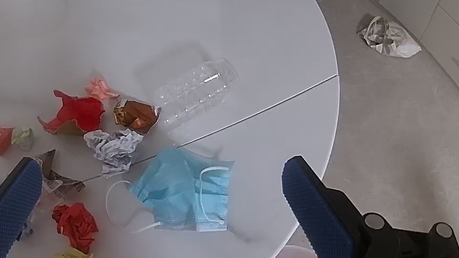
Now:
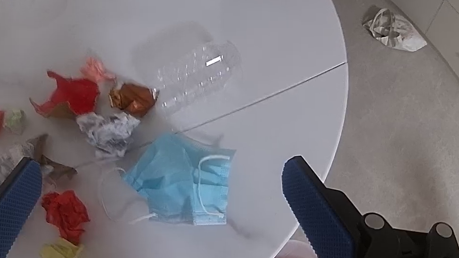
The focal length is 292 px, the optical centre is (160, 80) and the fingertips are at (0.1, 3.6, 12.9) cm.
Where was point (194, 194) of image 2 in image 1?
[196, 202]
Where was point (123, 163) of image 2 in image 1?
[128, 175]
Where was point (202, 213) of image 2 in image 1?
[204, 220]
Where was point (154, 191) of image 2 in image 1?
[159, 201]
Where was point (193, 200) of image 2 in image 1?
[196, 208]
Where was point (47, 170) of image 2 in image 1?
[56, 184]
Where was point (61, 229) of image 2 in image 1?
[72, 239]
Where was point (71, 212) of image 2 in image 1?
[81, 222]
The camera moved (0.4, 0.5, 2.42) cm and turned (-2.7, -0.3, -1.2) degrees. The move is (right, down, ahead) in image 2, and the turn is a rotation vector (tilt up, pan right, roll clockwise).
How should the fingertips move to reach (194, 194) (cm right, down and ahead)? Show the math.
In image 1: (196, 202)
Lens distortion: small
Without the rotation = (196, 202) rotated by (2.7, 0.3, 1.2) degrees = (195, 187)
Disparity in y = 187 − 194 = -7 px, too small to triangulate
Depth ≈ 26.1 cm
Right of the camera ≈ 3.2 cm
Down from the camera ≈ 10.9 cm
From the fingertips = (right, down, depth) − fingertips = (3.2, 10.9, 26.1) − (0.1, 3.6, 12.9) = (3.1, 7.3, 13.2) cm
Would closing now pinch that exact spot? no
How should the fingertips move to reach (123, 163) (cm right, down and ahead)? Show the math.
In image 1: (128, 175)
Lens distortion: small
Without the rotation = (128, 175) rotated by (2.7, 0.3, 1.2) degrees = (128, 159)
Disparity in x = 128 − 123 = 5 px, too small to triangulate
Depth ≈ 35.4 cm
Right of the camera ≈ -4.7 cm
Down from the camera ≈ 10.4 cm
From the fingertips = (right, down, depth) − fingertips = (-4.7, 10.4, 35.4) − (0.1, 3.6, 12.9) = (-4.8, 6.8, 22.5) cm
Would closing now pinch that exact spot? no
